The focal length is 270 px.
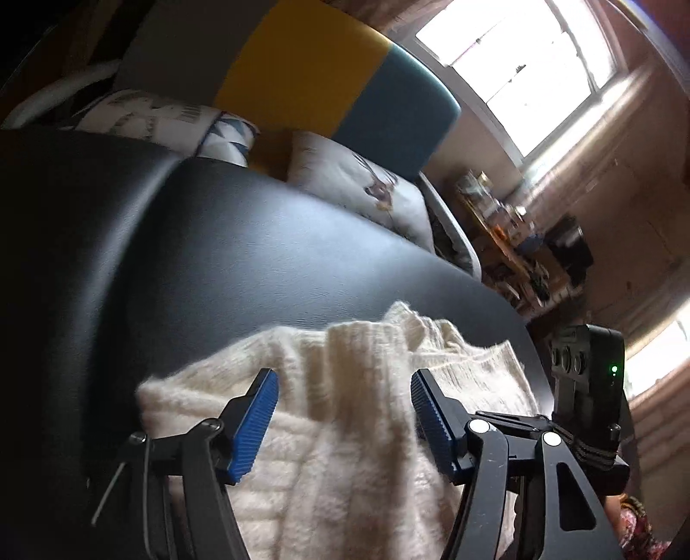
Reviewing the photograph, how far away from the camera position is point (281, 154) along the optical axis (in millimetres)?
672

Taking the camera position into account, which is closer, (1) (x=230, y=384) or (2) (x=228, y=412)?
(2) (x=228, y=412)

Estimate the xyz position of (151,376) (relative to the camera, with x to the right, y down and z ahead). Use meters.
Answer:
(-0.114, 0.045, 0.122)

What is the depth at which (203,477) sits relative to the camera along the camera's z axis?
0.167ft

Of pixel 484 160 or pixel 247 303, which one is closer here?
pixel 247 303

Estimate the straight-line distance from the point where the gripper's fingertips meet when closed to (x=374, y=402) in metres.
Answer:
0.042

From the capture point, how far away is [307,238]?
10.80 inches

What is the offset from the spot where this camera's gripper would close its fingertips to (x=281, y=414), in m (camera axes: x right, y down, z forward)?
(-0.038, 0.034, 0.016)

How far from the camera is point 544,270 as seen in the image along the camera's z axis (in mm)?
1508

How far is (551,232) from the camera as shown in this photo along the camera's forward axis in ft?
5.680

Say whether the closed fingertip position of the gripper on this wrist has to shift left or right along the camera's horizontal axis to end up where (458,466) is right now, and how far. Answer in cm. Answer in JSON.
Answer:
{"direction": "right", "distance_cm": 3.4}

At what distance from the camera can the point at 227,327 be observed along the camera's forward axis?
171 mm

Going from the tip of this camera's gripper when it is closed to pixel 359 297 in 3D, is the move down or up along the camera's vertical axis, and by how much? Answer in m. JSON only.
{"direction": "up", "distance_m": 0.039}

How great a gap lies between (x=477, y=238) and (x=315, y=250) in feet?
3.754

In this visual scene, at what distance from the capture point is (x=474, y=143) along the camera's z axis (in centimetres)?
107.1

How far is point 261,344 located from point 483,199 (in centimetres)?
133.5

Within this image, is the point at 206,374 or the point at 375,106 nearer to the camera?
the point at 206,374

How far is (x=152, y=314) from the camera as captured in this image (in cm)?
14.0

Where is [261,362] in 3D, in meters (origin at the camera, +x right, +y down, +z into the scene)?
(-0.053, 0.039, 0.161)

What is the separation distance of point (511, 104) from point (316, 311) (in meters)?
1.590

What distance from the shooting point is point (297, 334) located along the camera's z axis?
0.605 ft

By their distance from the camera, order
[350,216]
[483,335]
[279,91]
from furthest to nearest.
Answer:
[279,91] > [483,335] > [350,216]

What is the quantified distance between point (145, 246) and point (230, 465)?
0.586 feet

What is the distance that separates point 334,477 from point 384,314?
179 mm

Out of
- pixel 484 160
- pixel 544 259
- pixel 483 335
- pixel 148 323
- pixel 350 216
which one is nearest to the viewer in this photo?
pixel 148 323

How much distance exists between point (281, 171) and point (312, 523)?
750 millimetres

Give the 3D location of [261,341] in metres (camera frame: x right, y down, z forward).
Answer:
(-0.055, 0.027, 0.172)
